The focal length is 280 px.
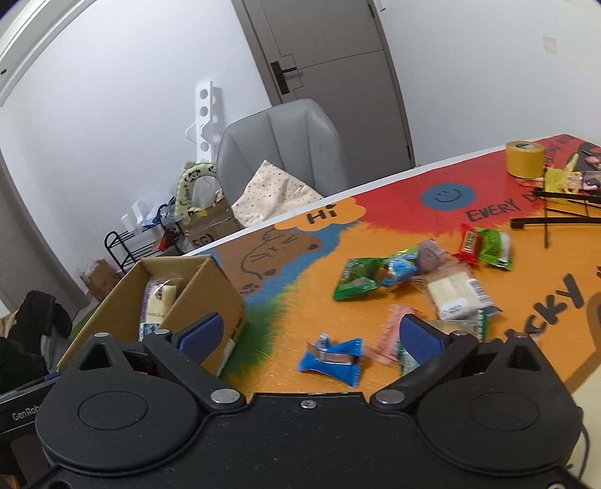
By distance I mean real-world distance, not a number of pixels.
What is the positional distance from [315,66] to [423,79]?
68.8 centimetres

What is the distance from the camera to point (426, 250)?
0.972 ft

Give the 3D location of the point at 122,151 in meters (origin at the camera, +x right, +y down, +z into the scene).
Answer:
(-1.366, -0.705, 1.642)

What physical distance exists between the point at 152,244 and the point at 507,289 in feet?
7.592

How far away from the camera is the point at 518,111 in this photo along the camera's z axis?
0.697m

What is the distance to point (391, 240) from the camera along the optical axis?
372 mm

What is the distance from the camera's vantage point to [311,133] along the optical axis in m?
0.930

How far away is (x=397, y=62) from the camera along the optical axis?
1470mm

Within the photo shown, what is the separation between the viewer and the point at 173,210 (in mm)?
1611

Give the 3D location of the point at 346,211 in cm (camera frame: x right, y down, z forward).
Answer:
(6.4, -6.3, 47.5)

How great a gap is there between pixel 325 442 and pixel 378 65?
2.010 m

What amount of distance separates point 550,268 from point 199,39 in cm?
199.8

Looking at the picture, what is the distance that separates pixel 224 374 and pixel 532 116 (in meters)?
1.081

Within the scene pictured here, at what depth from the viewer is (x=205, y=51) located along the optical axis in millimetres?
1386

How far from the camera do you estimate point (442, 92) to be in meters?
1.160

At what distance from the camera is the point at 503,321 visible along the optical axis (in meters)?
0.216

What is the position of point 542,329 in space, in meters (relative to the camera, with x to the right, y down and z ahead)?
(0.219, 0.076, 0.188)

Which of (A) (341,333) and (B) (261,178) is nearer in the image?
(A) (341,333)

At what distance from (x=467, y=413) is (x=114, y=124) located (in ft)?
7.392

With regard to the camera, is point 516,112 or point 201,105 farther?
point 201,105

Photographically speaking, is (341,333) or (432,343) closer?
(432,343)

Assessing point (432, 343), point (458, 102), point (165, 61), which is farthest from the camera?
point (165, 61)

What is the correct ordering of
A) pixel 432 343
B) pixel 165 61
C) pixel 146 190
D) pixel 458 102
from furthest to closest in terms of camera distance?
pixel 146 190
pixel 165 61
pixel 458 102
pixel 432 343
